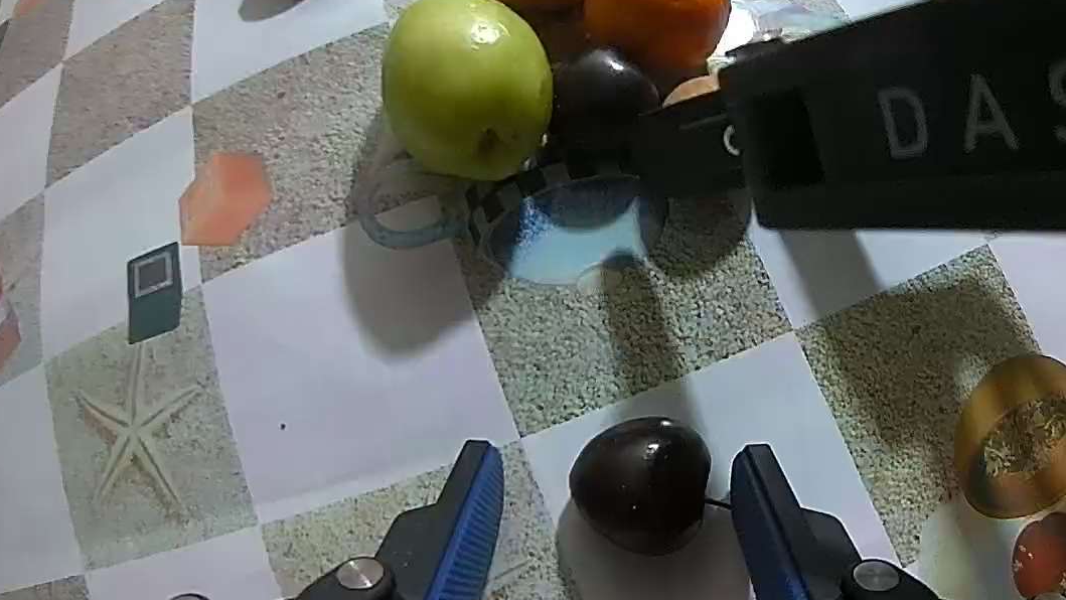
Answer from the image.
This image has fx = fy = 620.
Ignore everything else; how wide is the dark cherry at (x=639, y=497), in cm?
2.7
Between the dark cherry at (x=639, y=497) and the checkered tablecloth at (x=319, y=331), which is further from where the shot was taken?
checkered tablecloth
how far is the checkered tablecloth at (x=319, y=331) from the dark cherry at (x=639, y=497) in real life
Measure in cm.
8.2
